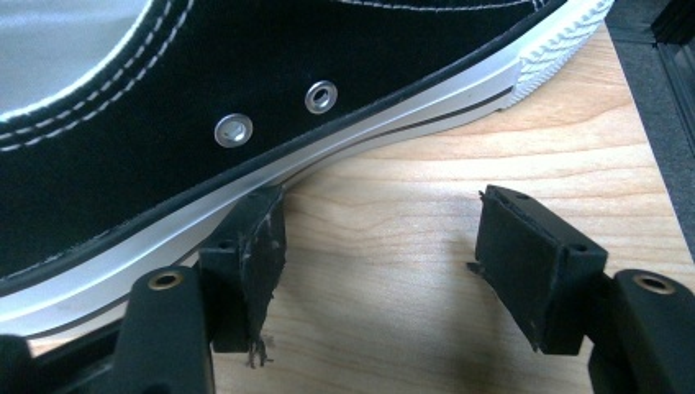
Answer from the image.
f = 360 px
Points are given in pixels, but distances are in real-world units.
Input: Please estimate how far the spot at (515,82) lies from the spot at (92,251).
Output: About 5.4 inches.
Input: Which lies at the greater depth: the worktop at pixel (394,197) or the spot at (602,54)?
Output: That would be the spot at (602,54).
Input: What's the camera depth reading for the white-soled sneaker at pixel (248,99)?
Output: Somewhere near 3.3 inches.
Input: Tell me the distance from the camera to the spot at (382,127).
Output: The camera is 4.4 inches from the spot at (382,127).
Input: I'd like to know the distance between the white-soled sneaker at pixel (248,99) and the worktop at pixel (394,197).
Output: 2.3 inches or so.
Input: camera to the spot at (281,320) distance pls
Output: Depth: 4.2 inches.
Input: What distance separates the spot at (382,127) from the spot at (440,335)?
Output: It comes to 2.6 inches.
